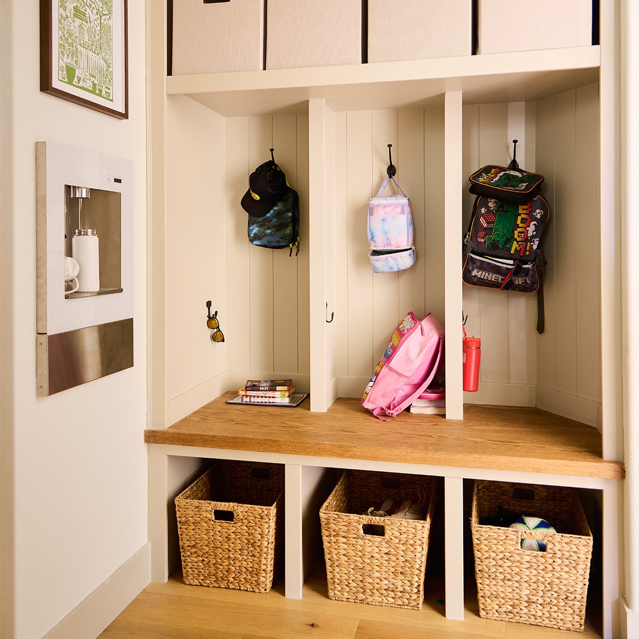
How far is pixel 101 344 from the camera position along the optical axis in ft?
6.90

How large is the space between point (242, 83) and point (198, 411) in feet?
4.50

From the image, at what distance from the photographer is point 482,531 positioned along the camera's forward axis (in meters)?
2.21

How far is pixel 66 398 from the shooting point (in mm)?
1945

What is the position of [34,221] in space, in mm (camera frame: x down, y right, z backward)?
(-282, -819, -1784)

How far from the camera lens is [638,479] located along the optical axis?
6.58 ft

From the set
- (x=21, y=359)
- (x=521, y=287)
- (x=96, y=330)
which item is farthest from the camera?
(x=521, y=287)

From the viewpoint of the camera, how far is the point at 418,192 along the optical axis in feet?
9.32

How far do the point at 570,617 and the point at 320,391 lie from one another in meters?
1.24

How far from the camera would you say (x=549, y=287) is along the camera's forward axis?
2.73m

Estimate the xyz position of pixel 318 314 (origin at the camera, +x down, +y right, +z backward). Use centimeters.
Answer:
(-2, -1, -262)

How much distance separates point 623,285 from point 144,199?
1743mm

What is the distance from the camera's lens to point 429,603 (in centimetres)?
233

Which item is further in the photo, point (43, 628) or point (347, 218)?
point (347, 218)

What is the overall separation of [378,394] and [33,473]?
1361mm

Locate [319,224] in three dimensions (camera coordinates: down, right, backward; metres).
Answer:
(-0.40, 0.00, -2.60)

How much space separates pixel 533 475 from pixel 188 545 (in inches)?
52.3

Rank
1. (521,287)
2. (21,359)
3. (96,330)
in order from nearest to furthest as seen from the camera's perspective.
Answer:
1. (21,359)
2. (96,330)
3. (521,287)

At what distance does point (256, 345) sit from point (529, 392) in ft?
4.27

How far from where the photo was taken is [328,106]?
2.71 meters

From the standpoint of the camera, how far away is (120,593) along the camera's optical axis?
2.25 metres

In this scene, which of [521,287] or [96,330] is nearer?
[96,330]

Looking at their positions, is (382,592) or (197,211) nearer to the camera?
(382,592)
